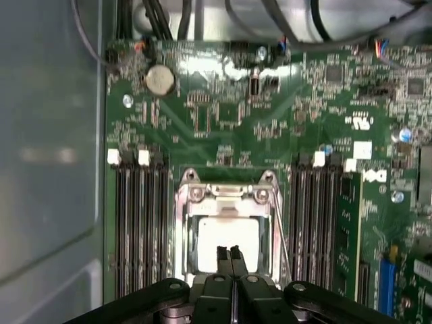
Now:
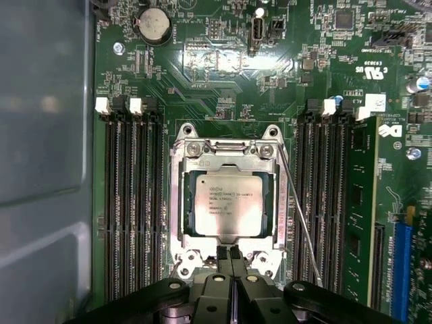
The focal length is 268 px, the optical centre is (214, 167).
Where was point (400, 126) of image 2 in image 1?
[385, 171]
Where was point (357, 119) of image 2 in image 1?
[345, 169]
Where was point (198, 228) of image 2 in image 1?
[200, 266]
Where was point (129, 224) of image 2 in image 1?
[137, 261]
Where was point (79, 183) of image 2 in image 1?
[92, 224]
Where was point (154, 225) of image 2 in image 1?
[161, 262]
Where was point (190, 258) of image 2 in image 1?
hidden
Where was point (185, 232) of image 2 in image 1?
[188, 268]
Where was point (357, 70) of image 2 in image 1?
[346, 120]
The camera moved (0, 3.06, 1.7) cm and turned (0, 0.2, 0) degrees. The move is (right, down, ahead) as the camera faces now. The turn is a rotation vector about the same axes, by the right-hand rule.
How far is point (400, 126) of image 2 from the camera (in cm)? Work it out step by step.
In image 1: (385, 171)
Lens distortion: small
With the camera's turn undone = (385, 171) rotated by (0, -0.2, 0) degrees = (384, 171)
Shift in y = 171 − 126 = 45 px
Pixels from centre = 171 − 167 = 4 px
Depth = (focal length × move down − pixels from centre × move ahead) / shift = (268 × 3.06 − 4 × 1.7) / 45 = (820.08 − 6.8) / 45 = 813.28 / 45 = 18.1 cm
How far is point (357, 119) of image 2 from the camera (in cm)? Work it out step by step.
In image 1: (345, 169)
Lens distortion: small
With the camera's turn undone = (345, 169) rotated by (0, -0.2, 0) degrees = (344, 169)
Shift in y = 169 − 119 = 50 px
Pixels from centre = 169 − 167 = 2 px
Depth = (focal length × move down − pixels from centre × move ahead) / shift = (268 × 3.06 − 2 × 1.7) / 50 = (820.08 − 3.4) / 50 = 816.68 / 50 = 16.3 cm
